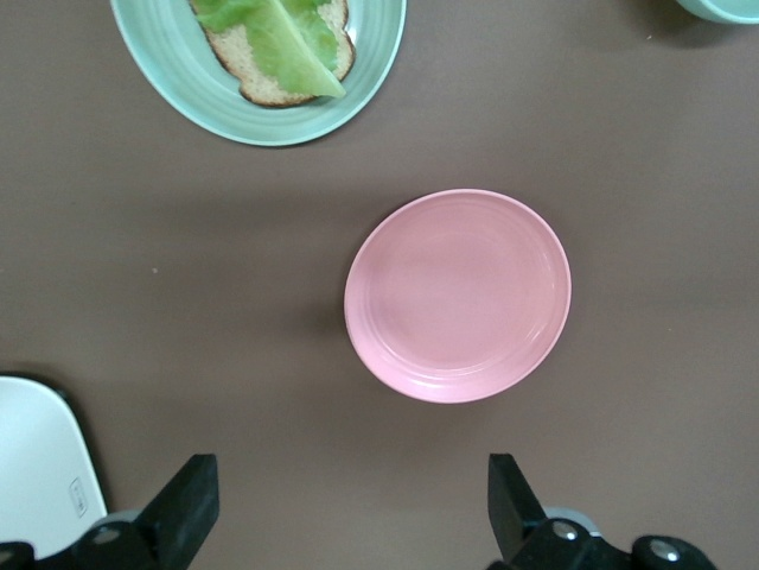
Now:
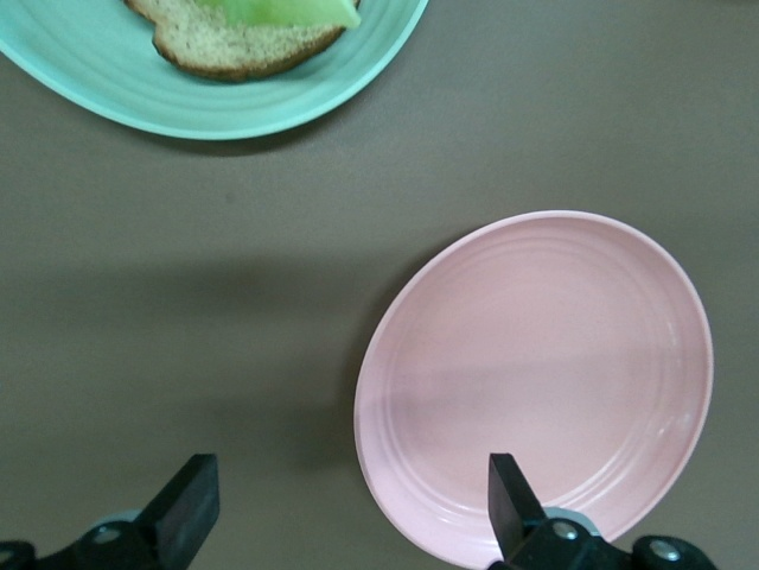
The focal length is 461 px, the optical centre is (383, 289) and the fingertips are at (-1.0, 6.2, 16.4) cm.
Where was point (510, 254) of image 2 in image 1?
[443, 212]
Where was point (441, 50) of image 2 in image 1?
[407, 85]
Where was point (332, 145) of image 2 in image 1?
[339, 143]
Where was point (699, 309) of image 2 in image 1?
[561, 253]
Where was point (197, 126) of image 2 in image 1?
[260, 137]
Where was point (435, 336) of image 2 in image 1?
[397, 259]
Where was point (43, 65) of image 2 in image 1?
[181, 103]
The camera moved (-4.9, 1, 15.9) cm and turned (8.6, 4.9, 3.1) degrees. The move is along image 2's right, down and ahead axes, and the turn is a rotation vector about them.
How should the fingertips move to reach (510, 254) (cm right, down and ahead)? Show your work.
Match in image 1: (443, 212)
Lens distortion: small
Without the rotation = (443, 212) rotated by (-8.6, -4.9, -3.1) degrees = (400, 280)
Parallax in x = 400 - 510 = -110 px
Pixels from centre = 400 - 383 = 17 px
Depth = (focal length · move right - pixels from centre · move ahead) / parallax = (461 · (-4.9) - 17 · 15.9) / (-110) = (-2258.9 - 270.3) / (-110) = -2529.2 / (-110) = 23.0 cm
Right of the camera = (x - centre x) · depth / focal length = (510 - 383) · 23.0 / 461 = 6.3 cm
Down from the camera = (y - centre y) · depth / focal length = (254 - 289) · 23.0 / 461 = -1.7 cm
Offset = (right, down, depth) - fingertips = (6.3, -1.7, 23.0) - (-1.0, 6.2, 16.4) = (7.3, -7.9, 6.6) cm
Would closing now pinch that exact spot? no
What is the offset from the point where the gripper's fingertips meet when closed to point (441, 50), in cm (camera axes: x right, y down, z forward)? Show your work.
Match in image 1: (407, 85)
Lens distortion: small
Without the rotation = (407, 85) rotated by (-8.6, -4.9, -3.1) degrees = (359, 163)
Parallax in y = 163 - 50 = 113 px
Pixels from centre = 163 - 289 = -126 px
Depth = (focal length · move down - pixels from centre · move ahead) / parallax = (461 · 1 - (-126) · 15.9) / 113 = (461 - (-2003.4)) / 113 = 2464.4 / 113 = 21.8 cm
Right of the camera = (x - centre x) · depth / focal length = (441 - 383) · 21.8 / 461 = 2.7 cm
Down from the camera = (y - centre y) · depth / focal length = (50 - 289) · 21.8 / 461 = -11.3 cm
Offset = (right, down, depth) - fingertips = (2.7, -11.3, 21.8) - (-1.0, 6.2, 16.4) = (3.7, -17.5, 5.4) cm
Would closing now pinch that exact spot? no
